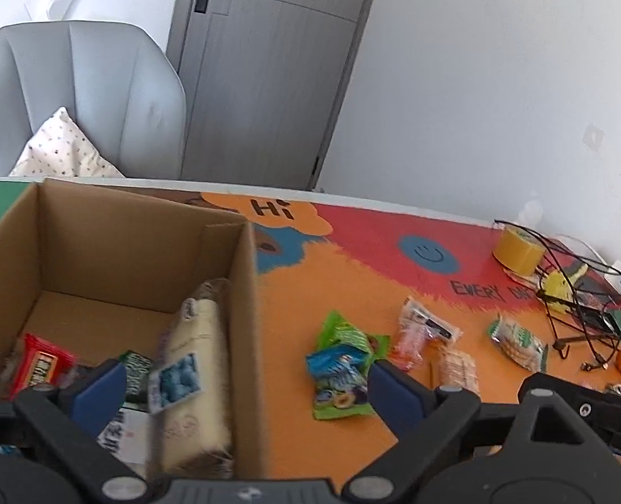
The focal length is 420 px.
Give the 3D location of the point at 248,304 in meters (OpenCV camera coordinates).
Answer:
(-0.033, 0.028, 0.225)

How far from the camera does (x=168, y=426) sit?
7.36 inches

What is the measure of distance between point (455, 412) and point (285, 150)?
2139 millimetres

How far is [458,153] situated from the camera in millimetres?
1313

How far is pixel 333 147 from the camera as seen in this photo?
213.1 centimetres

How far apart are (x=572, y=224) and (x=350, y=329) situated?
0.860 m

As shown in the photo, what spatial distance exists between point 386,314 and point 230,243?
201 mm

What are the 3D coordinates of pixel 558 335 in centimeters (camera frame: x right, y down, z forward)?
(35.0, 11.0, 50.7)

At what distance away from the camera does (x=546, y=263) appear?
70.5 centimetres

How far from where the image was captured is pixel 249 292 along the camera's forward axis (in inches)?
8.97

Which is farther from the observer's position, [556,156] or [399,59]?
[399,59]

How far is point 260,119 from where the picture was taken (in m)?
1.998

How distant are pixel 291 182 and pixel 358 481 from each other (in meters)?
2.252

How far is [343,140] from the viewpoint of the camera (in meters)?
2.044

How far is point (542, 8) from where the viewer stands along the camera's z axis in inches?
36.78

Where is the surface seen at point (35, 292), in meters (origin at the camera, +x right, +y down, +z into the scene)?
(-0.206, 0.030, 0.270)

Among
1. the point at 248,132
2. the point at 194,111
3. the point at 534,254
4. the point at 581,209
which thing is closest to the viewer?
the point at 534,254

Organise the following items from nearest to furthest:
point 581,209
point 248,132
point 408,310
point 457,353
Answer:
point 457,353 → point 408,310 → point 581,209 → point 248,132

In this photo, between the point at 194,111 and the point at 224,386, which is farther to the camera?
the point at 194,111

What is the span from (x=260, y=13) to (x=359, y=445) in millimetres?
1874

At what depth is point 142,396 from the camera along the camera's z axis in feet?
0.710

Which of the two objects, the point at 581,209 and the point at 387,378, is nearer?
the point at 387,378

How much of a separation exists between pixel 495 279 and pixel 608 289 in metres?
0.390
